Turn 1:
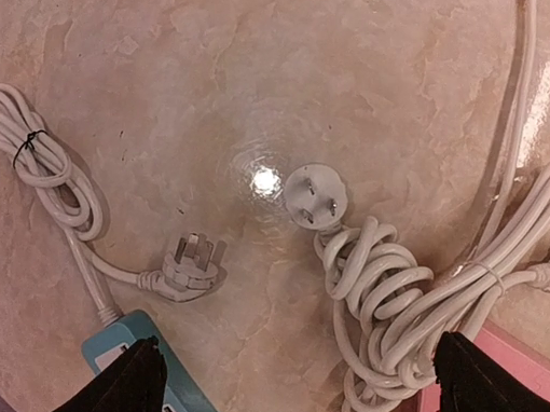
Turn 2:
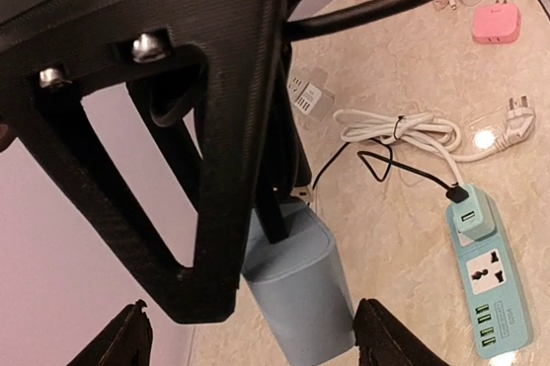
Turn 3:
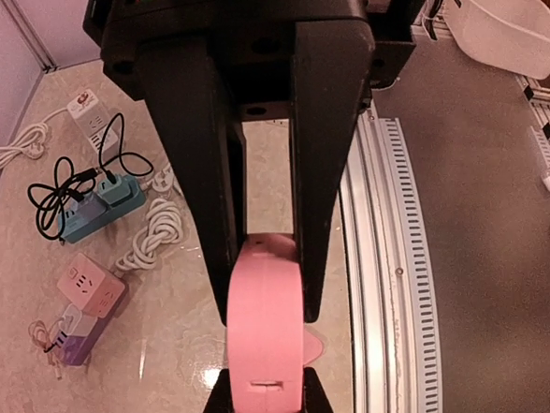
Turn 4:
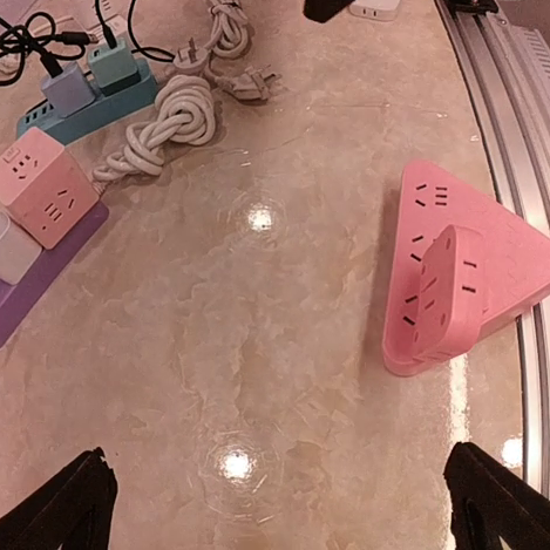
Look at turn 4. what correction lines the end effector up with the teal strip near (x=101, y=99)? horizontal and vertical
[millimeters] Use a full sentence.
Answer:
Depth aside, aligning with the teal strip near (x=101, y=99) needs a move of 167 mm left and 78 mm up.
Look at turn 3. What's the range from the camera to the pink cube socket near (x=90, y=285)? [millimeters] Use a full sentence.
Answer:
Looking through the camera, the pink cube socket near (x=90, y=285) is about 375 mm away.
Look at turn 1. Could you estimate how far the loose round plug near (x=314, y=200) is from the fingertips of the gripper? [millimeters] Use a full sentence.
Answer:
Distance from the claw tips to the loose round plug near (x=314, y=200) is estimated at 111 mm.
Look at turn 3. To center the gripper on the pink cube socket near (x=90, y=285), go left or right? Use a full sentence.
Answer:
In the photo, the pink cube socket near (x=90, y=285) is found to the left of the gripper.
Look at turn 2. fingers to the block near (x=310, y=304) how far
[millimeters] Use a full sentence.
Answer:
The block near (x=310, y=304) lies roughly 19 mm from the fingertips.
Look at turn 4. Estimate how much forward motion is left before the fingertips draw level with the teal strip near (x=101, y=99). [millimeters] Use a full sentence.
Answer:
Along where the gripper points, the separation between its tips and the teal strip near (x=101, y=99) is 336 mm.
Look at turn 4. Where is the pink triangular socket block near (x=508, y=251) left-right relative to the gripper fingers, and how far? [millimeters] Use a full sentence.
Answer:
With respect to the gripper tips, the lateral displacement of the pink triangular socket block near (x=508, y=251) is 146 mm right.
